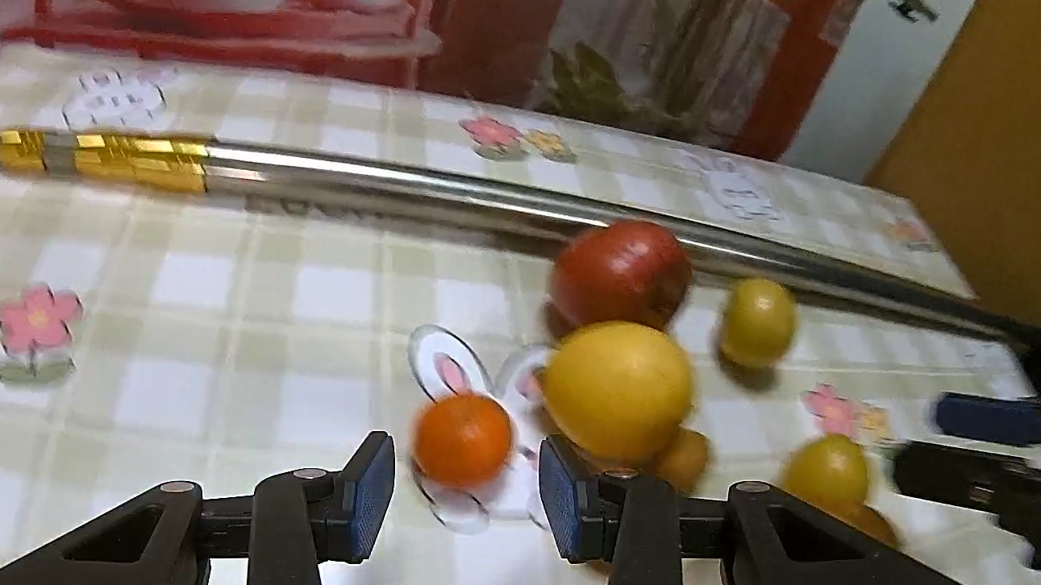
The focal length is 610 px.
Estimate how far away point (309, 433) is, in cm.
21.3
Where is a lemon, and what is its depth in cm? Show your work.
Position in the image: (620, 383)
Edge pixels: (560, 347), (678, 430)
Size in the image = sqrt((678 - 560)^2 + (430 - 347)^2) = 144 px
Physical size: about 5.5 cm
Distance = focal length * physical size / size in the image = 610 * 5.5 / 144 = 23.3 cm
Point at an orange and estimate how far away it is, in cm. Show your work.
Position in the image: (464, 433)
Edge pixels: (414, 441), (512, 441)
Size in the image = 512 - 414 = 98 px
Physical size: about 3.3 cm
Distance = focal length * physical size / size in the image = 610 * 3.3 / 98 = 20.5 cm
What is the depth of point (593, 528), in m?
0.098
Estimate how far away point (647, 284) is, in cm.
25.4
